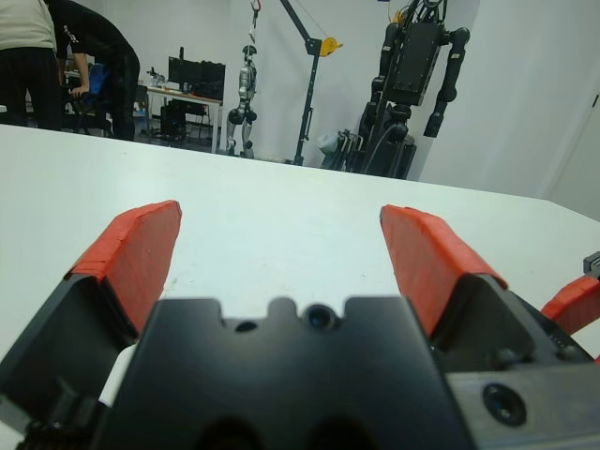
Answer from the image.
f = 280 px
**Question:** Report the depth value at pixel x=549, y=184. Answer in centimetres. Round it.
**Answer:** 198 cm

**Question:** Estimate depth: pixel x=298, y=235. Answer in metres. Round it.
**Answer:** 0.33 m

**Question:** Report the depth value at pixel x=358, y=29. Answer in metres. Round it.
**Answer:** 2.03 m

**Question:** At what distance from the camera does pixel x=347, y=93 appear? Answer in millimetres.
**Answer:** 2198 mm

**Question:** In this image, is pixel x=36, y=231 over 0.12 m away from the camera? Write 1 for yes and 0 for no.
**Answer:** 1

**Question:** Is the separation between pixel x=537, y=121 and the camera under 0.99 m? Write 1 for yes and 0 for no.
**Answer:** 0

